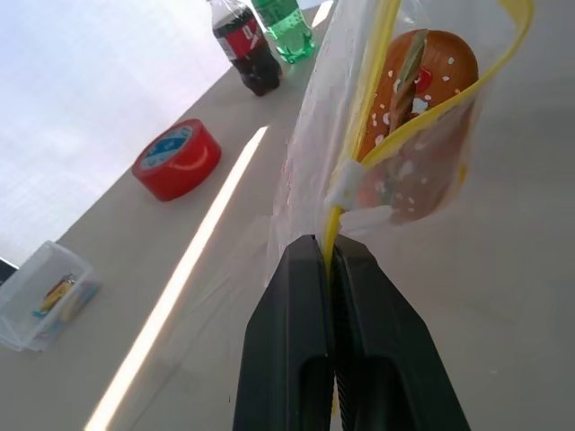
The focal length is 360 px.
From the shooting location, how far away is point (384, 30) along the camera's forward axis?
0.09 m

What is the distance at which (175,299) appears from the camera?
32.1 cm

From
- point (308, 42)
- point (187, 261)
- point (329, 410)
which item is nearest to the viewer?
point (329, 410)

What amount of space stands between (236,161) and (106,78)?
50.7cm

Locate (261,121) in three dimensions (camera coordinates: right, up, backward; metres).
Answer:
(-0.035, 0.133, -0.486)

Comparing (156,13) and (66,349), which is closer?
(66,349)

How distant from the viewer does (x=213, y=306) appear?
290 mm

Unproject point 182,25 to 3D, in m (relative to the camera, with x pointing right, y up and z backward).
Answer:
(-0.252, 0.466, -0.845)

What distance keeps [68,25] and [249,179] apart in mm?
592

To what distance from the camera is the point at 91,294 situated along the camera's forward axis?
1.289 ft

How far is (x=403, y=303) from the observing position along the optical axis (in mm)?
68

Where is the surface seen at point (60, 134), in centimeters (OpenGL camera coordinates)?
(-46.7, 17.5, -72.3)

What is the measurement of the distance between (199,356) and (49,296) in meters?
0.27

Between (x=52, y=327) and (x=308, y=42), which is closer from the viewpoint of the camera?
(x=52, y=327)

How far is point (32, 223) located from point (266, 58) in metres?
0.58

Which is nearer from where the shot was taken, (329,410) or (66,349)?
(329,410)

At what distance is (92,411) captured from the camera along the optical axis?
10.99 inches

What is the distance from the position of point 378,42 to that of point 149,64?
0.86 m

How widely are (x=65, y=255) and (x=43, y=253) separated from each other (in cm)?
2.5

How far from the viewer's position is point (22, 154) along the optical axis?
0.69 metres

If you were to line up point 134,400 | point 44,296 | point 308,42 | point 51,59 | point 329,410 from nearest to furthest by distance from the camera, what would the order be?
point 329,410 < point 134,400 < point 44,296 < point 308,42 < point 51,59

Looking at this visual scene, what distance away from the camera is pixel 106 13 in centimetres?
72.8

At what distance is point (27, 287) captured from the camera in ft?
1.40
